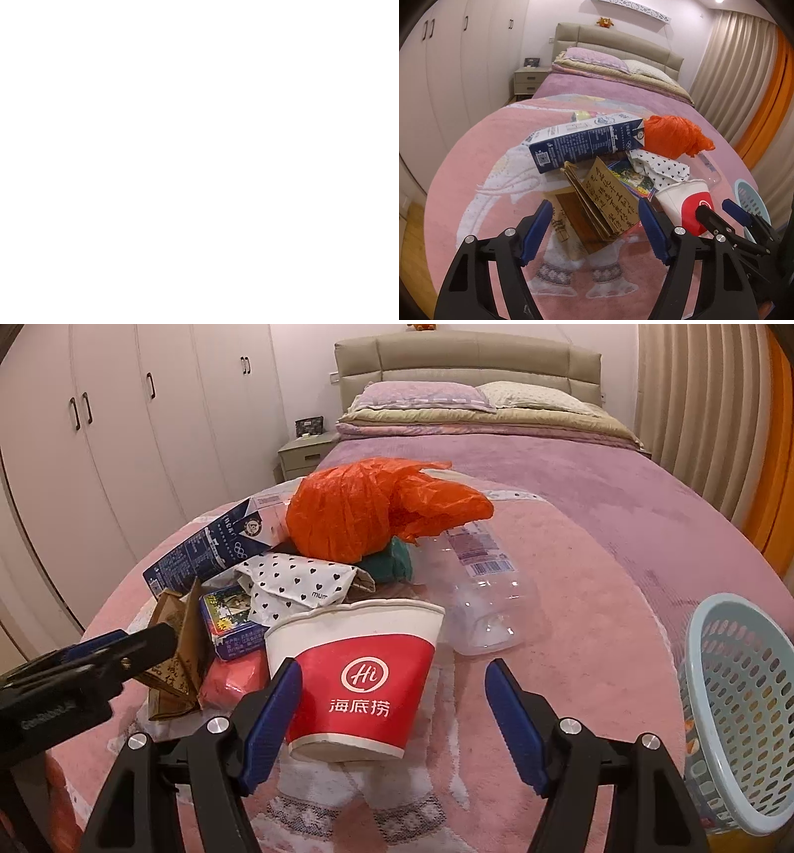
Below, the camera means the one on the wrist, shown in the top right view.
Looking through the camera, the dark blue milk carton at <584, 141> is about 16.1 centimetres away.
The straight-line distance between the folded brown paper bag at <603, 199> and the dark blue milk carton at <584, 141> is 6.4 centimetres.
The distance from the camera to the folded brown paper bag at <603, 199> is 14.4 centimetres.
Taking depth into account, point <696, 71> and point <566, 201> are 295.0 centimetres apart.
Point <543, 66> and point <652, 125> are 212.0 centimetres apart.
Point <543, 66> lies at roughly 167.6 centimetres from the camera.
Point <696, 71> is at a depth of 186.6 centimetres.
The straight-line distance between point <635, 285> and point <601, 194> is 10.7 centimetres.
